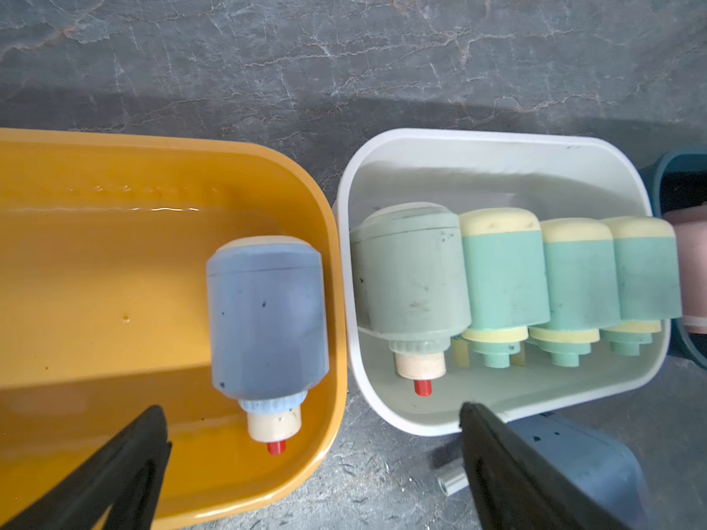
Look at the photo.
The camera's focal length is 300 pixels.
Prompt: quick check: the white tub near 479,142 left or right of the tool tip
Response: The answer is right.

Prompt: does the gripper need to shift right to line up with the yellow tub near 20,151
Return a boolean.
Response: False

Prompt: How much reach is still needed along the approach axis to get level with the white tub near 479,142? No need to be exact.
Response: It's 6 in.

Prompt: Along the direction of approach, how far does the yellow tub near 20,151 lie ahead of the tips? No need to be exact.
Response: That'd be 3 in.

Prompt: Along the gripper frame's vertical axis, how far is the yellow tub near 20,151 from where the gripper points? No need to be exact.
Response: It's 3 in up.

